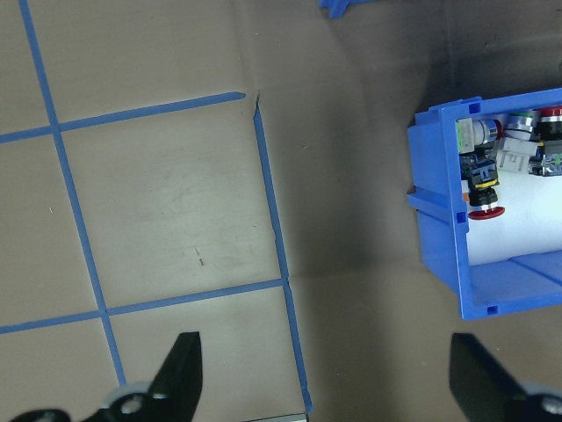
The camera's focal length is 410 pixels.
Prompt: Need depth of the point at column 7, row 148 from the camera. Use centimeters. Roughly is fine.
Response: 49 centimeters.

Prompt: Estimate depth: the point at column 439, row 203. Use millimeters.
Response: 415 millimeters.

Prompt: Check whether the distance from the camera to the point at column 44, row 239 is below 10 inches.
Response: Nope.

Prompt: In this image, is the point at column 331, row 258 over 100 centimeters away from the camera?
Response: Nope.

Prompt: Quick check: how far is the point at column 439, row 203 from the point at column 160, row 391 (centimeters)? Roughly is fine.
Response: 37 centimeters.

